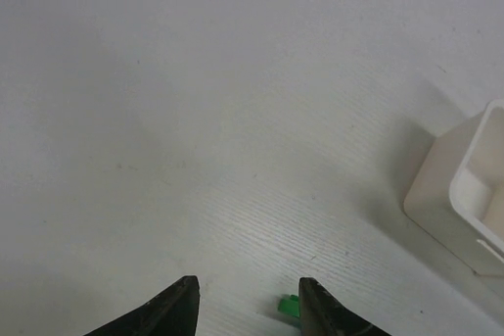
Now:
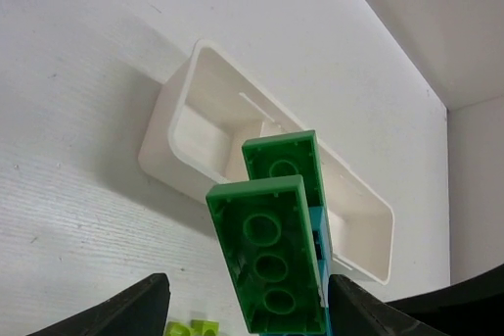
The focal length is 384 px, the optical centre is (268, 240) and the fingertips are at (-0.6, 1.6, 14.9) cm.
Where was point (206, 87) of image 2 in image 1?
[481, 142]
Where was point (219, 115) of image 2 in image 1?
[484, 168]
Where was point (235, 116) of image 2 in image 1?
[503, 171]
